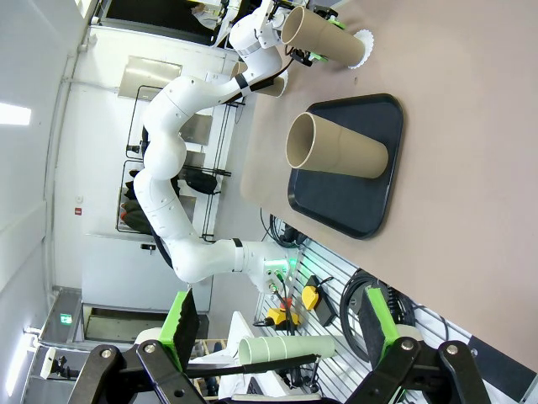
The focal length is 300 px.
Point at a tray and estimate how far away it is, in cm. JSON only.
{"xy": [357, 211], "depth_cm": 54.8}
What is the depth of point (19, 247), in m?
2.539
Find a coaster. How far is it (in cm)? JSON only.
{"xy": [368, 39], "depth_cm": 54.7}
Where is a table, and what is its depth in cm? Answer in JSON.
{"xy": [471, 186], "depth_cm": 34.1}
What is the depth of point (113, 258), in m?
3.906
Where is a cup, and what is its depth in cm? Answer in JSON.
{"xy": [336, 153], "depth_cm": 43.3}
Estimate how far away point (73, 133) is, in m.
3.545
